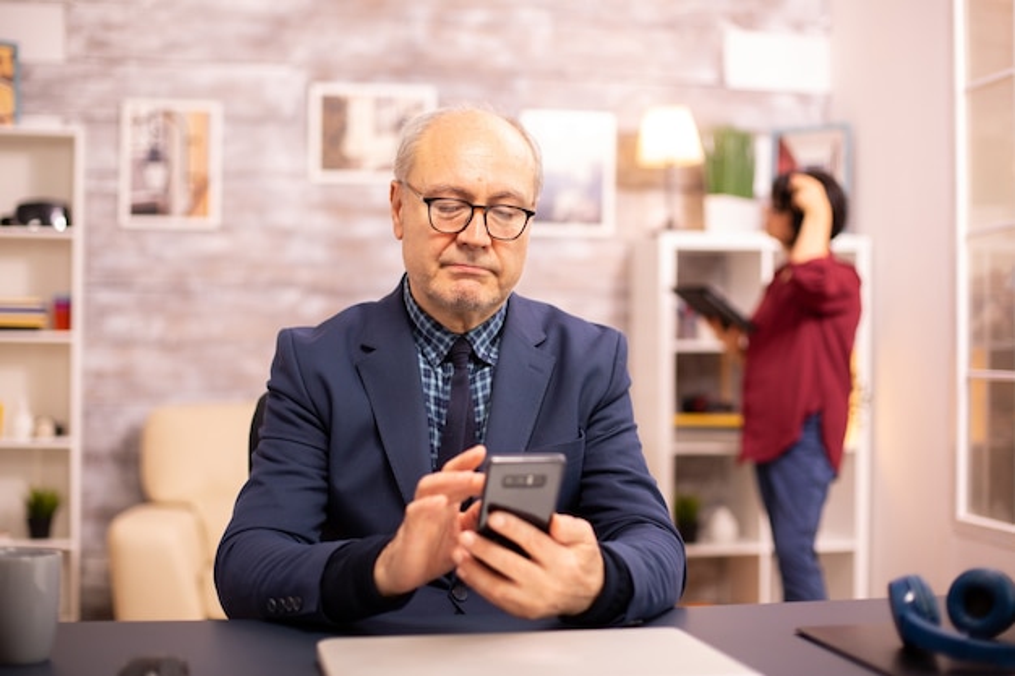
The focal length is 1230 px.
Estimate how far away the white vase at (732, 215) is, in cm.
462.9
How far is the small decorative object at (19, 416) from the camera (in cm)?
410.5
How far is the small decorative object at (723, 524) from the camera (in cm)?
452.7
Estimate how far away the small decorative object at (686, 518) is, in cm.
448.4
